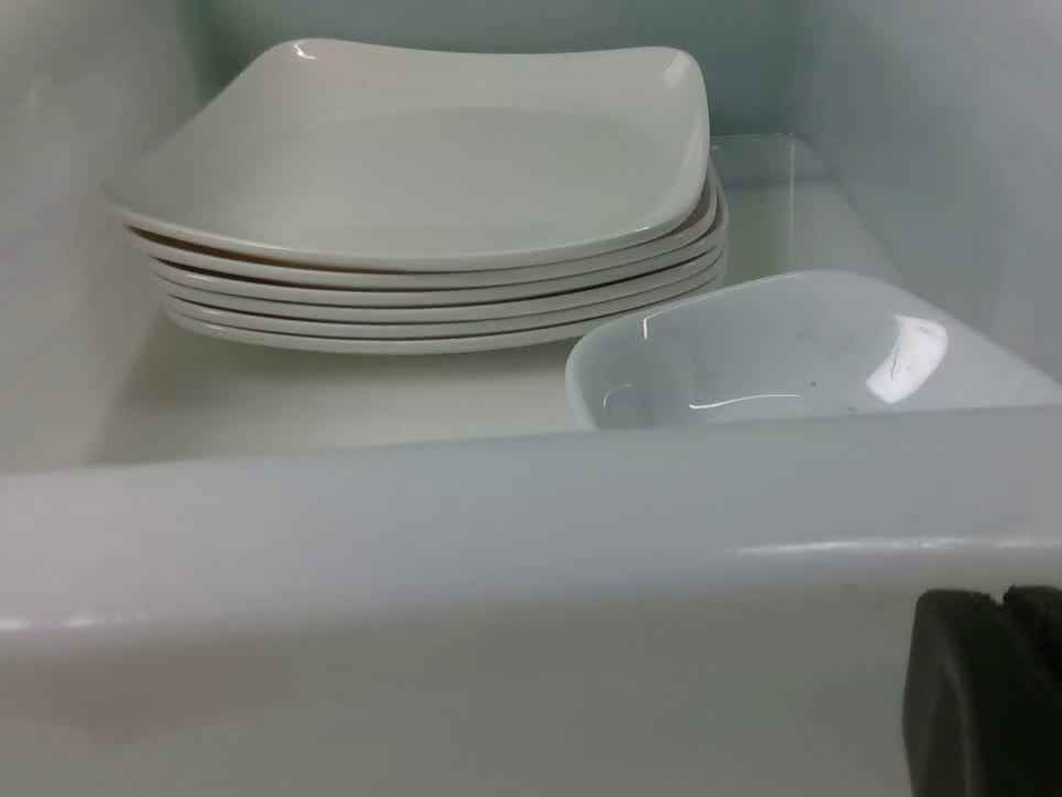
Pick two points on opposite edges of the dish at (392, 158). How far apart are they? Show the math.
Physical span ≈ 22.5 cm
Edges: (156, 150), (707, 163)
Span in pixels = sqrt((707 - 156)^2 + (163 - 150)^2) = 551 px
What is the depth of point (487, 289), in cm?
35.0
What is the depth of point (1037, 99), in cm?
34.7
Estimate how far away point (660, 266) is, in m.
0.362
